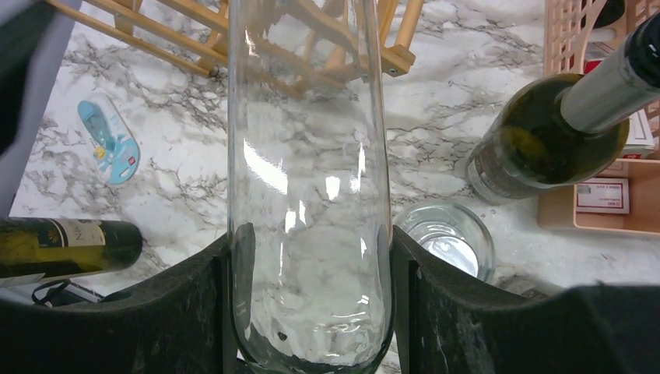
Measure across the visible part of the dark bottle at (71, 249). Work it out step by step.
Actual span ≈ 6.9 cm
Edges: (71, 219), (71, 276)
Span in the image = 276 − 219 = 57 px
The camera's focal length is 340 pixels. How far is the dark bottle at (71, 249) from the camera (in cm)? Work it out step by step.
Depth = focal length × actual span ÷ span in the image = 340 × 6.9 ÷ 57 = 41.2 cm
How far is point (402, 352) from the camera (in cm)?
10.5
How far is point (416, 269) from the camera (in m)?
0.093
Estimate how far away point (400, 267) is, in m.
0.106
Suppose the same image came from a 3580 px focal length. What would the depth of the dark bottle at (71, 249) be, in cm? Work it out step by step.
Depth = focal length × actual span ÷ span in the image = 3580 × 6.9 ÷ 57 = 433.4 cm
